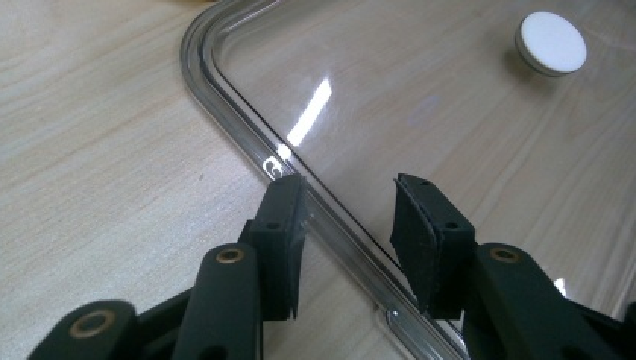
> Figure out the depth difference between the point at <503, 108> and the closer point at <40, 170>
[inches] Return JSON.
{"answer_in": 2.5}
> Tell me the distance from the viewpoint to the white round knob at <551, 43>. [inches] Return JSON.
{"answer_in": 6.7}
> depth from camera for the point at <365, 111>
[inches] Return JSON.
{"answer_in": 5.5}
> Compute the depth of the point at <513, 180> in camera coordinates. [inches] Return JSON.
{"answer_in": 5.8}
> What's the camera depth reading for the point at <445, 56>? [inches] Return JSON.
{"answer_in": 6.5}
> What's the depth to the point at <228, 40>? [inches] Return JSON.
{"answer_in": 5.3}
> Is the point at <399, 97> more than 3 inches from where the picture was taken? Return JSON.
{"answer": true}
